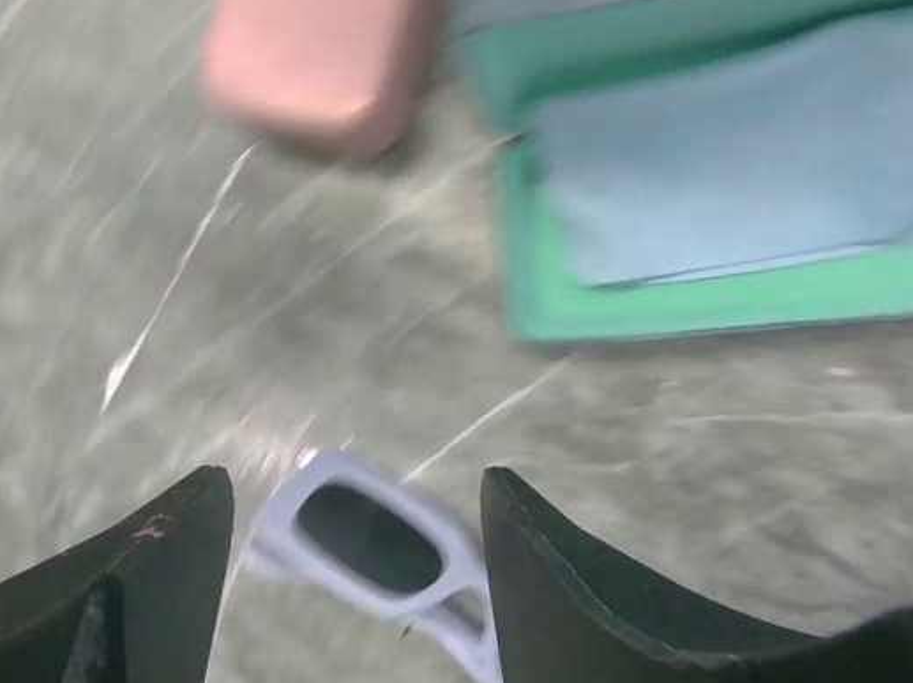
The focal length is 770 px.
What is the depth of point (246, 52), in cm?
25.5
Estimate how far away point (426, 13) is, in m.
0.253
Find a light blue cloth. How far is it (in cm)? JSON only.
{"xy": [887, 131], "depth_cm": 20.1}
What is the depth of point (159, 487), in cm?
29.5
